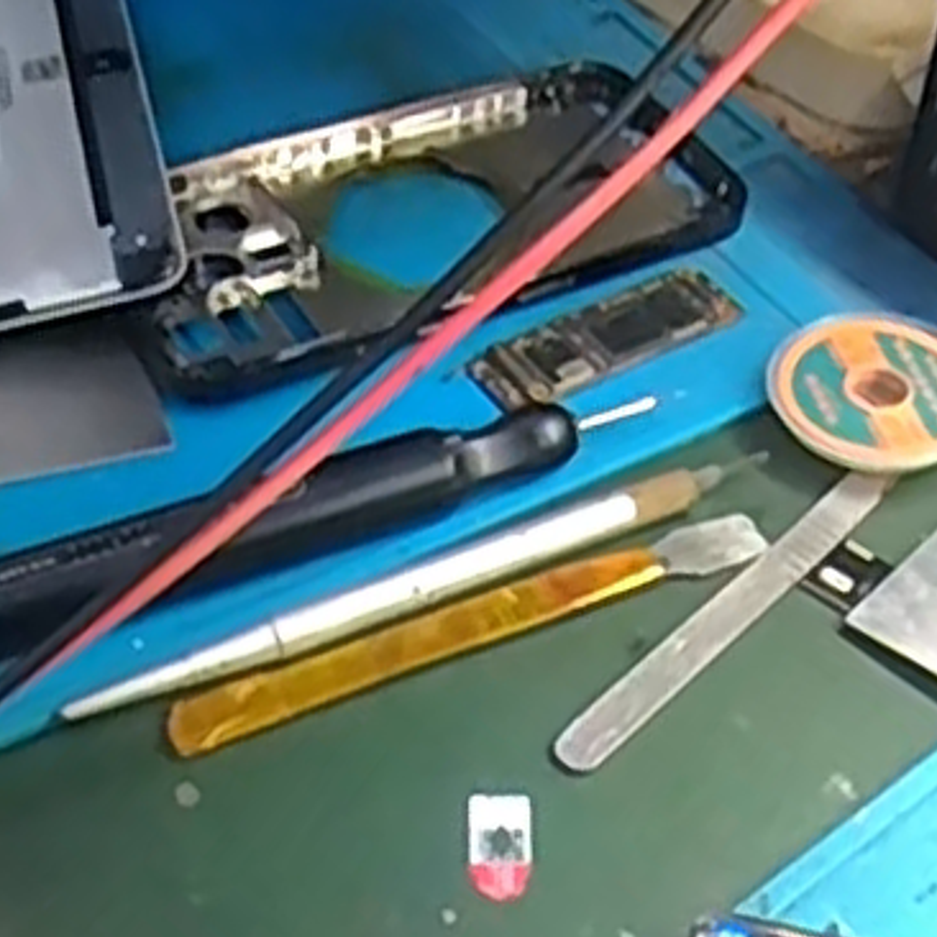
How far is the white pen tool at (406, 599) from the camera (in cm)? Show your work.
Edges: (64, 719), (765, 457)
True size parallel to the image plane ~ 14.2 cm
Size in the image = sqrt((765 - 64)**2 + (719 - 457)**2) = 748 px
Focal length ~ 1570 px
Distance from the camera = focal length * true size / size in the image = 1570 * 14.2 / 748 = 29.8 cm
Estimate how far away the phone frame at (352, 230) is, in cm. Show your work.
Edges: (142, 341), (716, 154)
True size parallel to the image plane ~ 13.9 cm
Size in the image = sqrt((716 - 142)**2 + (341 - 154)**2) = 604 px
Distance from the camera = focal length * true size / size in the image = 1570 * 13.9 / 604 = 36.1 cm
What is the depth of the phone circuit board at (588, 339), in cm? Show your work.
Edges: (484, 390), (720, 287)
True size parallel to the image plane ~ 5.6 cm
Size in the image = sqrt((720 - 484)**2 + (390 - 287)**2) = 257 px
Distance from the camera = focal length * true size / size in the image = 1570 * 5.6 / 257 = 34.2 cm
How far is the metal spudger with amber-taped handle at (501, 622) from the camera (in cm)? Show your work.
Edges: (166, 736), (755, 527)
True size parallel to the image plane ~ 11.7 cm
Size in the image = sqrt((755 - 166)**2 + (736 - 527)**2) = 625 px
Distance from the camera = focal length * true size / size in the image = 1570 * 11.7 / 625 = 29.4 cm
